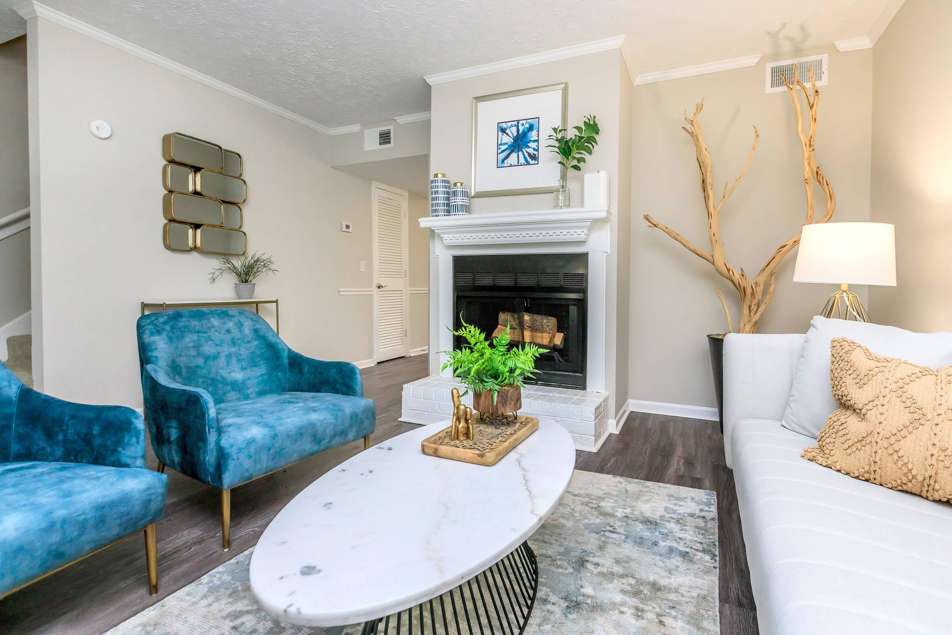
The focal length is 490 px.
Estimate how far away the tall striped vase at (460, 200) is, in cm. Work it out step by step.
Edges: (459, 181), (459, 215)
Physical size ≈ 23.8 cm
Size in the image = 215 - 181 = 34 px
Depth = focal length × physical size / size in the image = 490 × 23.8 / 34 = 343.0 cm
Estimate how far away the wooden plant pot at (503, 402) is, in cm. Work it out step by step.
Edges: (473, 406), (521, 398)
Physical size ≈ 17.2 cm
Size in the image = √((521 - 473)² + (406 - 398)²) = 49 px
Depth = focal length × physical size / size in the image = 490 × 17.2 / 49 = 172.0 cm
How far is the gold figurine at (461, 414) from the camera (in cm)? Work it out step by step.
Edges: (456, 388), (456, 440)
Physical size ≈ 16.7 cm
Size in the image = 440 - 388 = 52 px
Depth = focal length × physical size / size in the image = 490 × 16.7 / 52 = 157.4 cm
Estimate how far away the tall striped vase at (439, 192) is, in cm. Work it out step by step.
Edges: (440, 172), (440, 216)
Physical size ≈ 31.3 cm
Size in the image = 216 - 172 = 44 px
Depth = focal length × physical size / size in the image = 490 × 31.3 / 44 = 348.6 cm
